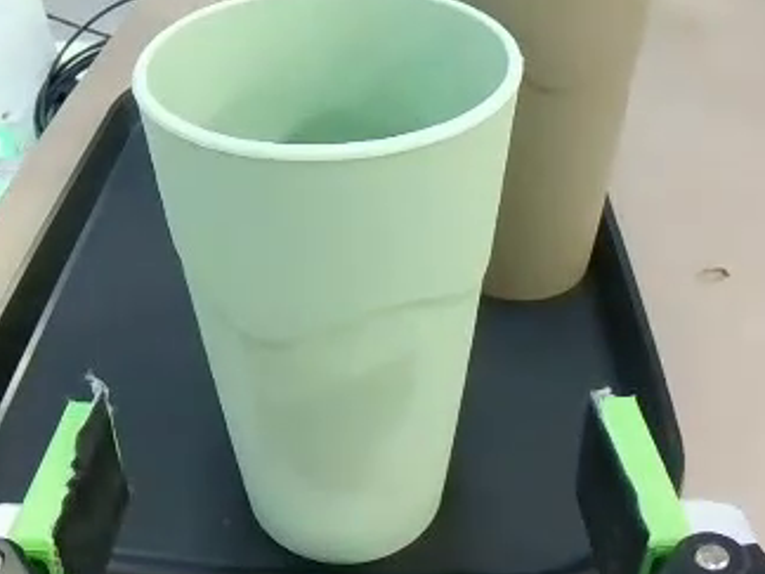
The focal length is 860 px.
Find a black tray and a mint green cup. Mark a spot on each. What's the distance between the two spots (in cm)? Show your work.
Black tray: pixel (97, 305), depth ≈ 36.1 cm
Mint green cup: pixel (322, 374), depth ≈ 19.4 cm
Offset in the image plane ≈ 10.1 cm
Depth offset = 36.1 - 19.4 = 16.7 cm
Distance = √(offset in the image plane² + depth offset²) = √(10.1² + 16.7²) = 19.5 cm
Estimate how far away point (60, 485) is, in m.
0.110
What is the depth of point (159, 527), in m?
0.265
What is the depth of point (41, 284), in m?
0.363
